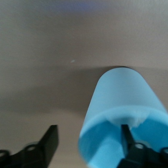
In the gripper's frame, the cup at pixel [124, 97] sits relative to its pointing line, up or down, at 5 cm up.
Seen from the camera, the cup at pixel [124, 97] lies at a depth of 12 cm.
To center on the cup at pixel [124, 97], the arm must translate right.
